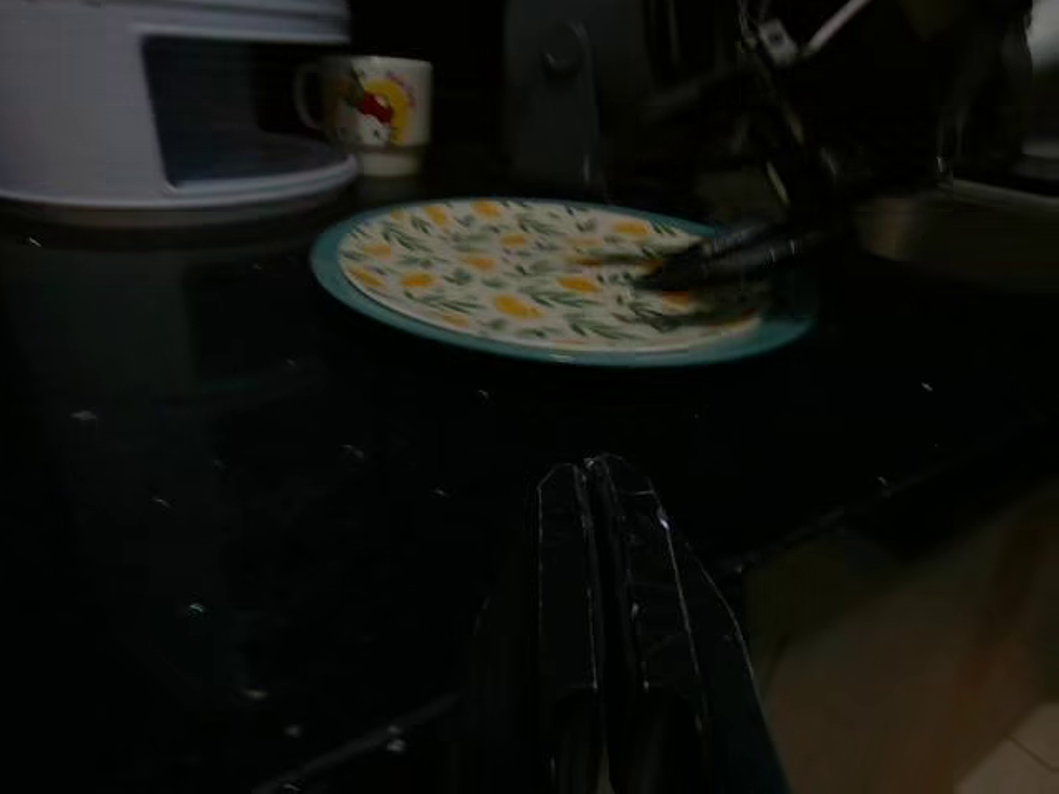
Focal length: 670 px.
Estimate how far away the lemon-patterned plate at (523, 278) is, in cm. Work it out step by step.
Physical span ≈ 20.5 cm
Edge pixels: (312, 259), (807, 304)
Span in pixels = sqrt((807 - 312)^2 + (304 - 259)^2) = 497 px
Depth = focal length * physical span / span in pixels = 670 * 20.5 / 497 = 27.6 cm
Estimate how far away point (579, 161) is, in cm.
42.5
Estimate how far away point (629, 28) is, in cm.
38.6
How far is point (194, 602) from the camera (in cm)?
13.7
